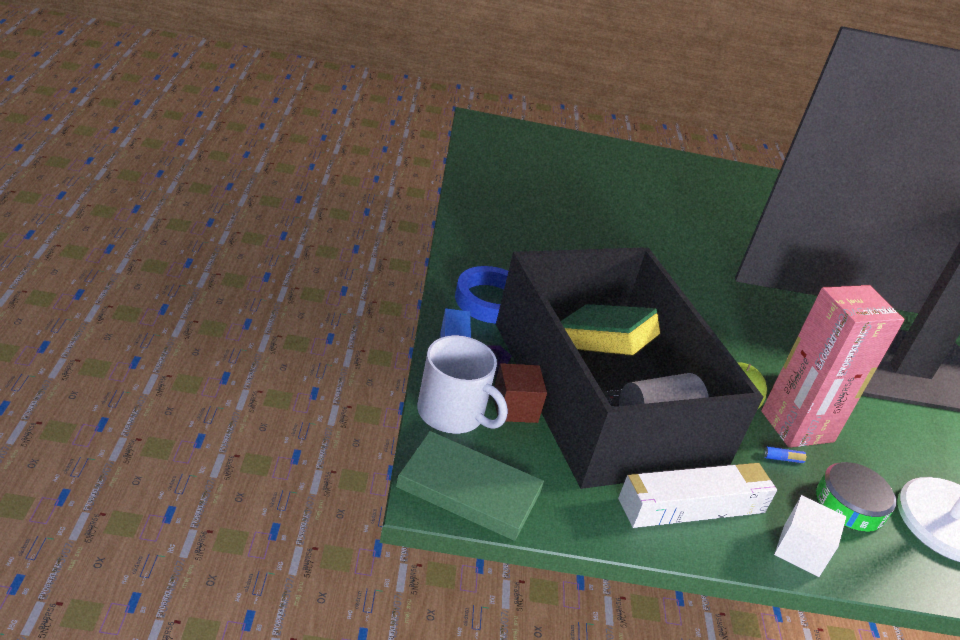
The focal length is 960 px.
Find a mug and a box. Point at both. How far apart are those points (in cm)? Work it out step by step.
Mug: at (459, 396), depth ~ 108.9 cm
Box: at (470, 485), depth ~ 103.6 cm
Gap across the image ~ 9.3 cm
Depth gap = 108.9 - 103.6 = 5.3 cm
Distance = sqrt(gap across the image**2 + depth gap**2) = sqrt(9.3**2 + 5.3**2) = 10.7 cm
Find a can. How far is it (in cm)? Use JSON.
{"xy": [856, 495], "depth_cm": 111.5}
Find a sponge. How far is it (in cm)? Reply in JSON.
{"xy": [612, 328], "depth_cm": 117.6}
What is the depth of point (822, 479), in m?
1.14
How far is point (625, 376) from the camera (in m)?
1.26
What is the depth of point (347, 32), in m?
3.64
